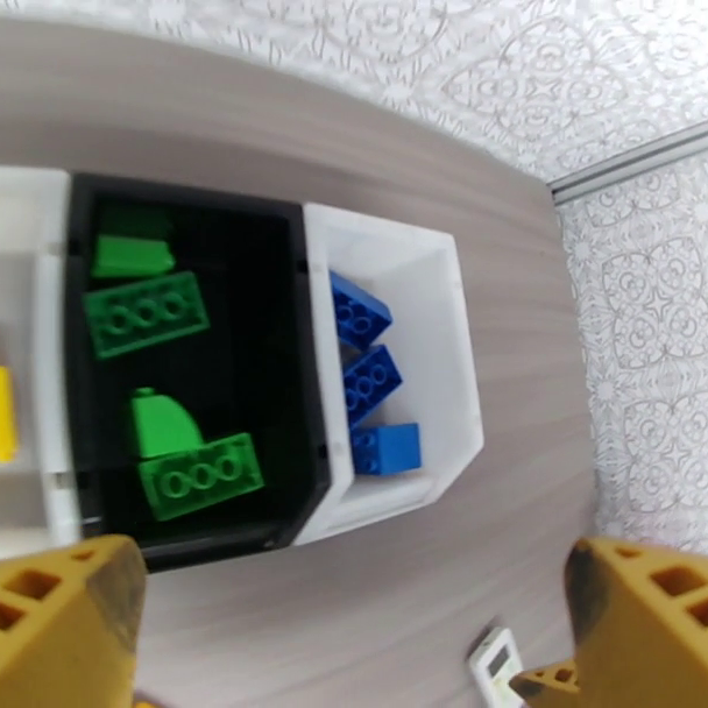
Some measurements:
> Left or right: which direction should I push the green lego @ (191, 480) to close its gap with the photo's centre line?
right
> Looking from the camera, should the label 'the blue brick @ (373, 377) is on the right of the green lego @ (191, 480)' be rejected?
no
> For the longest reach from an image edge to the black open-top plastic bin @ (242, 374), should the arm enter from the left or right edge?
right
